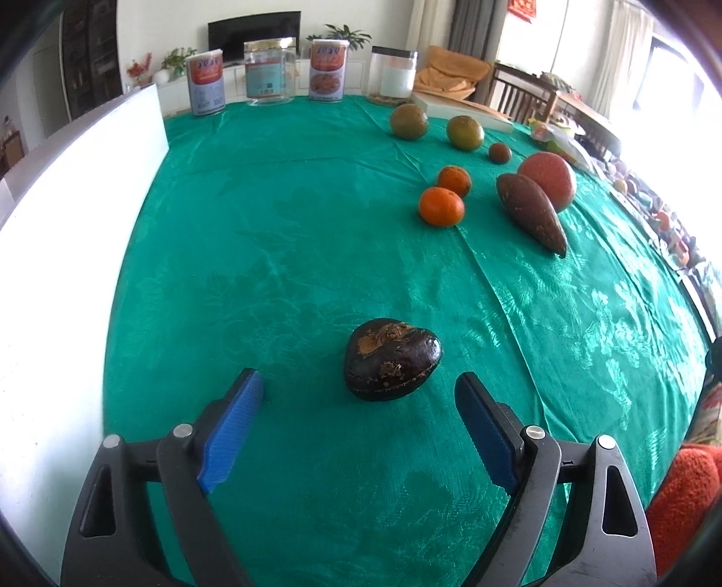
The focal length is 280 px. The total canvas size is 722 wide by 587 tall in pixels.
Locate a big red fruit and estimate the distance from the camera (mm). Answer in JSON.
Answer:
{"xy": [548, 180], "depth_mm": 206}

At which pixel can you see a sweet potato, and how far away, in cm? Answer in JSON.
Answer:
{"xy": [530, 211], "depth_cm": 19.7}

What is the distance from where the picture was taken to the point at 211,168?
0.757ft

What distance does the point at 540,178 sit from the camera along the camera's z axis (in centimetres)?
20.9

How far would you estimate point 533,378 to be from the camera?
13.1cm

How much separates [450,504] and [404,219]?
0.602 feet

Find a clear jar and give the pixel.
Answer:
(269, 72)

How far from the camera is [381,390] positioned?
105mm

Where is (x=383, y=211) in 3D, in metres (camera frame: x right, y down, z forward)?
(0.019, -0.065, 0.203)

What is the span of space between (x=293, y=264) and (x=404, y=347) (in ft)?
0.293

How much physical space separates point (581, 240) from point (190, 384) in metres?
0.362

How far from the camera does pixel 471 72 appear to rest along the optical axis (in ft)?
5.030

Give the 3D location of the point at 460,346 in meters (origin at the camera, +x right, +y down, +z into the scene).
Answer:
(0.055, 0.025, 0.140)

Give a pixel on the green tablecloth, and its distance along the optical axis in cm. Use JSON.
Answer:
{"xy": [270, 252], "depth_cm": 16.7}

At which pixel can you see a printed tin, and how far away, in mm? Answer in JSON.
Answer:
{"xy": [205, 85], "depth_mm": 303}

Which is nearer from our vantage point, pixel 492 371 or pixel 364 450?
pixel 364 450

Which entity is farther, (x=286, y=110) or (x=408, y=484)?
(x=286, y=110)

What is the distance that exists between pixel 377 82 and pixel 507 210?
0.371 m

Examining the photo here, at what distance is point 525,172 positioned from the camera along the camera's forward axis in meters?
0.221

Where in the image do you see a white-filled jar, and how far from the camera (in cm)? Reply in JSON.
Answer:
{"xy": [392, 76], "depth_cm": 36.7}

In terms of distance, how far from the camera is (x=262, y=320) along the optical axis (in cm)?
13.9

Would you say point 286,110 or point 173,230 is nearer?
point 173,230

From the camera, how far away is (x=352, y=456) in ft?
0.341
